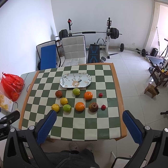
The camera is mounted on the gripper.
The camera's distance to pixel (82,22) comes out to 1725mm.
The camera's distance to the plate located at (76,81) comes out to 690mm.
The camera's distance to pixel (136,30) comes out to 1685mm.
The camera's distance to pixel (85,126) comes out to 474mm.
